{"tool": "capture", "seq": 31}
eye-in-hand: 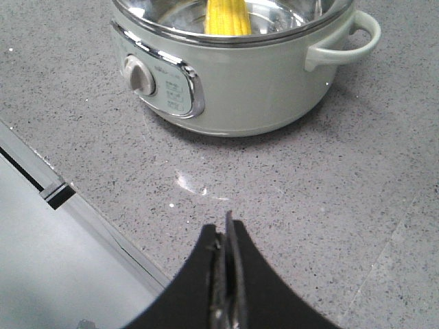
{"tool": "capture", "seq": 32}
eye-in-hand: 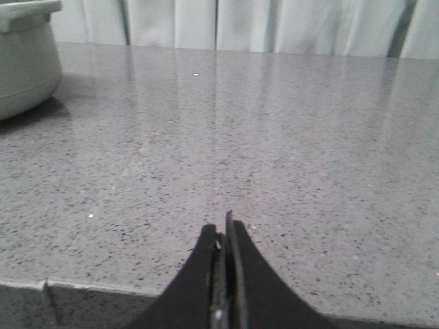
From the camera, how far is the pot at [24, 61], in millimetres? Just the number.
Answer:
350
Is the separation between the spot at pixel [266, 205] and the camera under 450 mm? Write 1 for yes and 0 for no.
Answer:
1
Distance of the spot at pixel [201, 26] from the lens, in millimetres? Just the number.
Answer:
721
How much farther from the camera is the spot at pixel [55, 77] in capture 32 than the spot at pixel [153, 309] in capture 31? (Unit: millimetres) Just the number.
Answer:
334
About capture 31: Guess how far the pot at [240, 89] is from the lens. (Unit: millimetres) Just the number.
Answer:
294
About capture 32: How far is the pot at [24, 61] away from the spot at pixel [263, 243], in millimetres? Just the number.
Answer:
304
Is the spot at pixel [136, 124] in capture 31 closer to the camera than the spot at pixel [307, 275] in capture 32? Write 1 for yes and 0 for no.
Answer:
0
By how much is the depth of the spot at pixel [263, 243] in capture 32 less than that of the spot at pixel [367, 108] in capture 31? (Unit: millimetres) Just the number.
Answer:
180
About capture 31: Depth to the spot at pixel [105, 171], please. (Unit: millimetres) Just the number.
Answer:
358
